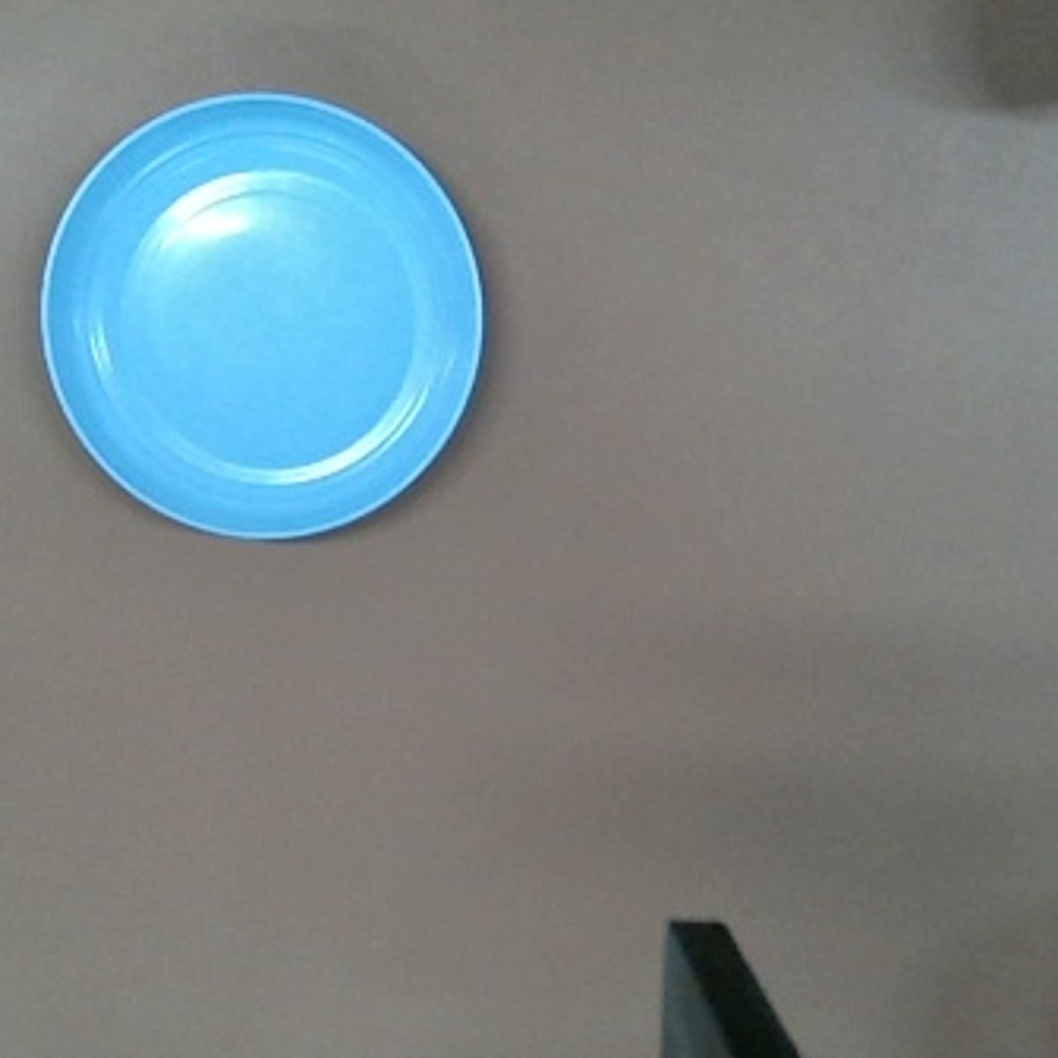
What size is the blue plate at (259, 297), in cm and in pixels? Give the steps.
Real size ≈ 19.8 cm
Edges: (261, 96), (261, 536)
Apparent size = 536 − 96 = 440 px
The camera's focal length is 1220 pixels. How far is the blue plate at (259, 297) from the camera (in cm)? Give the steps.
Depth = focal length × real size ÷ apparent size = 1220 × 19.8 ÷ 440 = 54.9 cm
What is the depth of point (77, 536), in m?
0.587
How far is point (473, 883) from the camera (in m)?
0.612
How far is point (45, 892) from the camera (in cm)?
61.6
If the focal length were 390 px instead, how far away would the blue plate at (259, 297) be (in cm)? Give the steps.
Depth = focal length × real size ÷ apparent size = 390 × 19.8 ÷ 440 = 17.6 cm
